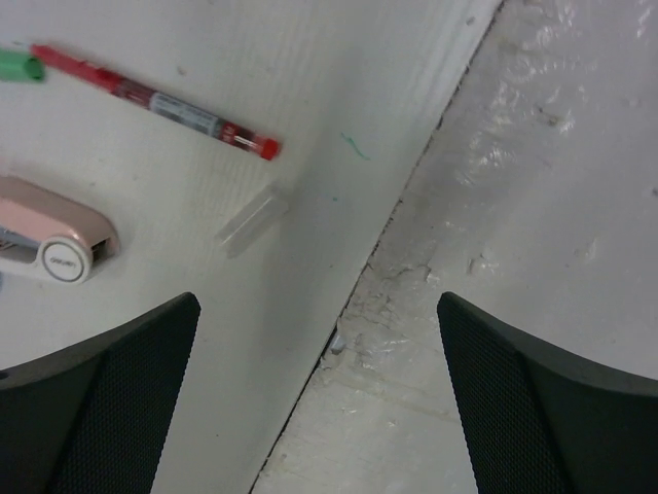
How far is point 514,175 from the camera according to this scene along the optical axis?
0.575ft

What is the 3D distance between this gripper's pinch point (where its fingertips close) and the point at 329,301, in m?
0.066

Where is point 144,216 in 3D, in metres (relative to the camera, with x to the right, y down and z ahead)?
(-0.099, -0.017, 0.206)

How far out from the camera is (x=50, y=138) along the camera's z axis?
7.66 inches

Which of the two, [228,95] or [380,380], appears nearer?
[228,95]

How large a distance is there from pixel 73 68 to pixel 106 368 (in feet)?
0.500

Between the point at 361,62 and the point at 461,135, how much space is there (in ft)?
0.173

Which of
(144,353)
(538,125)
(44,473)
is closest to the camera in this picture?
(44,473)

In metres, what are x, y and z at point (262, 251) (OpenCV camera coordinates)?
(-0.037, 0.001, 0.207)

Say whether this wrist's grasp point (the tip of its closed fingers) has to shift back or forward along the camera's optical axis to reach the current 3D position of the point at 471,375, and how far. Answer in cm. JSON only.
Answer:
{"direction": "back", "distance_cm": 3.7}

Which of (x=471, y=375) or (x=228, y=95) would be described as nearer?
(x=471, y=375)

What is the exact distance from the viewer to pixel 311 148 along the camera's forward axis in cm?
18.5

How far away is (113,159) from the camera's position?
0.642 ft

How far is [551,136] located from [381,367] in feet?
0.462

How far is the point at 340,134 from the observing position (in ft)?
0.595

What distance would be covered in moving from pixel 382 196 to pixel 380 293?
0.050 metres

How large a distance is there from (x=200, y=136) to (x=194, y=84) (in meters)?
0.023

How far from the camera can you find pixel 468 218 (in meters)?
0.185

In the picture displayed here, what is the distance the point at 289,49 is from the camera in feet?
0.558

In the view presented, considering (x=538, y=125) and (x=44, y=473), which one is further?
(x=538, y=125)

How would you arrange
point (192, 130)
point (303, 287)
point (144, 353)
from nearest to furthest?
point (144, 353)
point (192, 130)
point (303, 287)

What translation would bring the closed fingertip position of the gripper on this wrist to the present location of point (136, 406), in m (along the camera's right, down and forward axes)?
(-0.043, 0.015, -0.047)

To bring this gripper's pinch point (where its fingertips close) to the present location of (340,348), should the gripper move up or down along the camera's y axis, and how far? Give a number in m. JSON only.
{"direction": "down", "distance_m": 0.029}

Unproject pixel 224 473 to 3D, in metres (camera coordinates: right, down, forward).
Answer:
(-0.077, 0.155, 0.275)

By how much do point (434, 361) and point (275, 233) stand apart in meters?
0.109

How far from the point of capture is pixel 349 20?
16.4 cm

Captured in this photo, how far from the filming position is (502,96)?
0.164 metres
